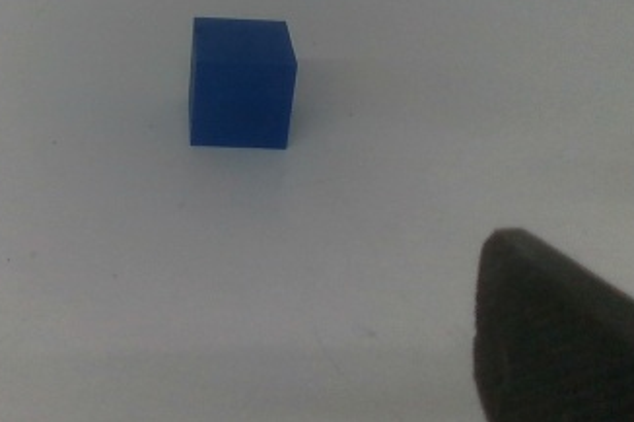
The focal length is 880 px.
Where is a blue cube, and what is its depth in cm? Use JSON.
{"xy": [242, 76], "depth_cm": 43.7}
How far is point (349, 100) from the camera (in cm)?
51.3
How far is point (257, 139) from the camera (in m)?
0.46
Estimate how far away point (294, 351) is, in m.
0.34
